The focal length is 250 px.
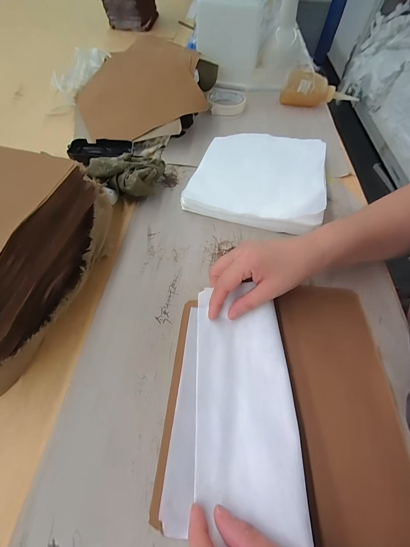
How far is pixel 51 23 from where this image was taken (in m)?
0.899

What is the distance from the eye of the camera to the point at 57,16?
2.873 ft

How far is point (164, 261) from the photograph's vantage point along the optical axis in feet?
1.115

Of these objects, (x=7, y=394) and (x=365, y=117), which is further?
(x=365, y=117)

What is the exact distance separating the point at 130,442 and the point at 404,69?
8.682ft

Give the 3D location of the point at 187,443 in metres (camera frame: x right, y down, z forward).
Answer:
(-0.016, 0.156, 0.228)

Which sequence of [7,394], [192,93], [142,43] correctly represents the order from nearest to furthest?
1. [7,394]
2. [142,43]
3. [192,93]

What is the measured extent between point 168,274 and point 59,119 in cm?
48.2

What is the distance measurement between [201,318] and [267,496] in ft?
0.544

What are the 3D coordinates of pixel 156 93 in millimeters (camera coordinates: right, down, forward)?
(-121, -448, 615)

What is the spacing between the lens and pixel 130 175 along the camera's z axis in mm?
371

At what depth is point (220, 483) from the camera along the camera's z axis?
20.7 cm

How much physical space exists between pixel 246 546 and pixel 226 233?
31.9 cm

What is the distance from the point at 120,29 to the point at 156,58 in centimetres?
56.7

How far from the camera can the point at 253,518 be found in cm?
18.8

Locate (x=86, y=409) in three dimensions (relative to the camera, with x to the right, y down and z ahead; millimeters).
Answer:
(-116, 134, 244)

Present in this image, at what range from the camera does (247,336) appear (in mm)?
271

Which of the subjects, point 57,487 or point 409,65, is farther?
point 409,65

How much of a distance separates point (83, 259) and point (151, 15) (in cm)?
114.5

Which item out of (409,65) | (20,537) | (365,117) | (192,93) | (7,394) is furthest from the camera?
(365,117)

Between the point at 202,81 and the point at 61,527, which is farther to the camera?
the point at 202,81

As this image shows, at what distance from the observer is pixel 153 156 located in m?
0.483

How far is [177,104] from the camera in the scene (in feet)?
2.099
